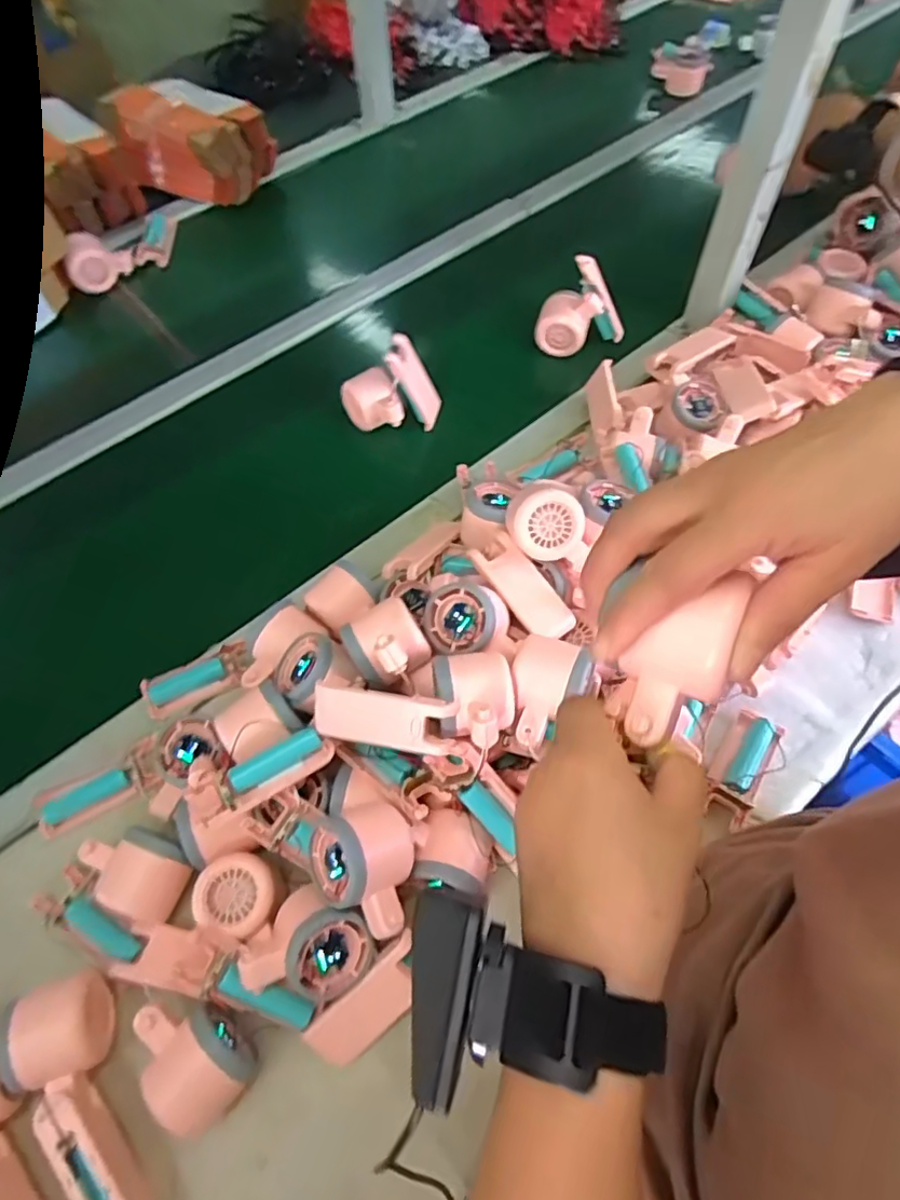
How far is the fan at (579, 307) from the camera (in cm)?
79.0
